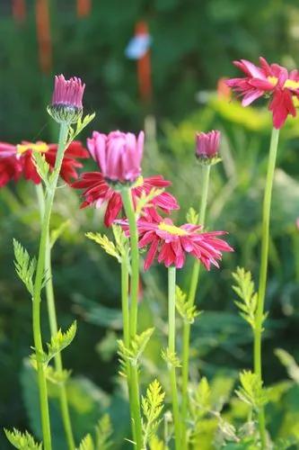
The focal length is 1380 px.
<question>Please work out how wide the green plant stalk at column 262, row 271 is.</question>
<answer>about 0.3 cm</answer>
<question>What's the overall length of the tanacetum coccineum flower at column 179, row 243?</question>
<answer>about 6.4 cm</answer>
